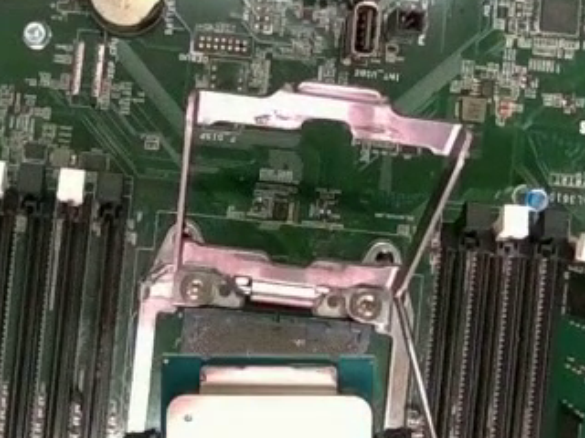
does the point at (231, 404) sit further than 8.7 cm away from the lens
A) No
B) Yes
B
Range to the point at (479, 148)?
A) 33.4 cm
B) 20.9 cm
B
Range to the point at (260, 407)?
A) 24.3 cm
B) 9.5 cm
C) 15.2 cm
C
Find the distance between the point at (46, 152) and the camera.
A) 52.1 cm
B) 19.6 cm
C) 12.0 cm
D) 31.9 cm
B
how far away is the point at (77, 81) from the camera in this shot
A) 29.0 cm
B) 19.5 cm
B
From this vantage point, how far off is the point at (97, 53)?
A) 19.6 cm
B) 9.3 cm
A
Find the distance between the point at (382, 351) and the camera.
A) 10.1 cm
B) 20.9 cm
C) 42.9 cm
B
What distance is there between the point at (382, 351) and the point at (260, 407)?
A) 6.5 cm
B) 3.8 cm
A
